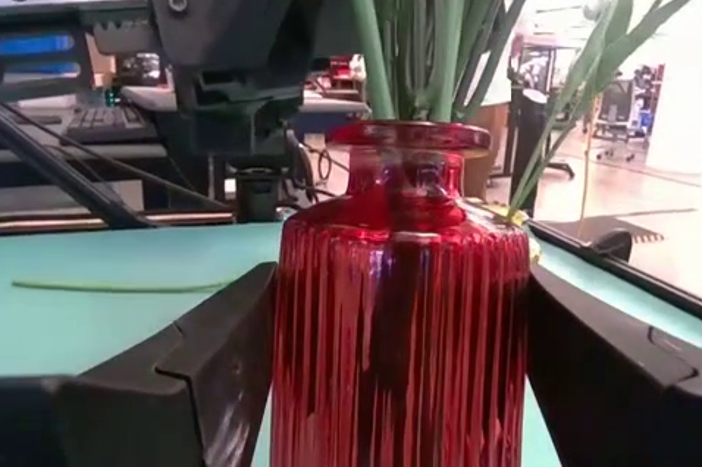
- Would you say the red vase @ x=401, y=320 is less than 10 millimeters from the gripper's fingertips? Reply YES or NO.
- NO.
